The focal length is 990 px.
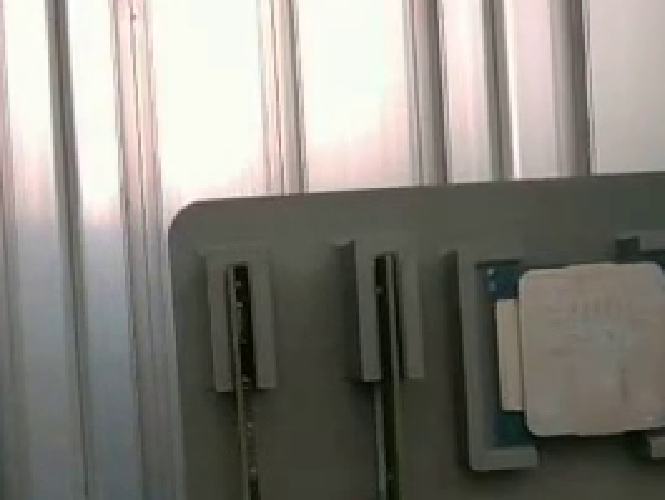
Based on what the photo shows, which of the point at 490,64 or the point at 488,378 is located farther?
the point at 490,64

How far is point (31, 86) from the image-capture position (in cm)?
26.8

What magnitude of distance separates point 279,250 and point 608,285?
84 mm

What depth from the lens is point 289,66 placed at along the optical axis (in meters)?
0.280

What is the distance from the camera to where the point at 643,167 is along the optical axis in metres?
0.289

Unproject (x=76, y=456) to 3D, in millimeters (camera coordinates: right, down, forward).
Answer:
(-70, 56, 260)

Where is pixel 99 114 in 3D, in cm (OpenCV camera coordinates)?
(-6.4, -3.7, 27.0)

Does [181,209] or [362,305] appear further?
[181,209]

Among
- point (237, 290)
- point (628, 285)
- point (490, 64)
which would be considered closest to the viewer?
point (237, 290)

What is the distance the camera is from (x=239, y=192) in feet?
0.895

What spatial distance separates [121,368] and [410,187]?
0.301 feet

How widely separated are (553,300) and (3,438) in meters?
0.150

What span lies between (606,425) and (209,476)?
103mm

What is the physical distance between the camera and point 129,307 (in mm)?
266

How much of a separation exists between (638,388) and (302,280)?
0.090 m

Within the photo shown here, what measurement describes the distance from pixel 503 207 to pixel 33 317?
5.12 inches

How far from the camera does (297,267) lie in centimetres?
26.5

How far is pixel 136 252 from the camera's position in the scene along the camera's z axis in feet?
0.878

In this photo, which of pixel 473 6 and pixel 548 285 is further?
pixel 473 6

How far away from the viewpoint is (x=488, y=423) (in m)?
0.258

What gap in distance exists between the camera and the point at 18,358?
26.0 cm

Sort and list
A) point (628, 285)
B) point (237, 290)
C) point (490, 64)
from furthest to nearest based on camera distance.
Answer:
point (490, 64) > point (628, 285) > point (237, 290)

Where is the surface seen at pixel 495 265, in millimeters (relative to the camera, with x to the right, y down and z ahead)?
(41, 4, 263)
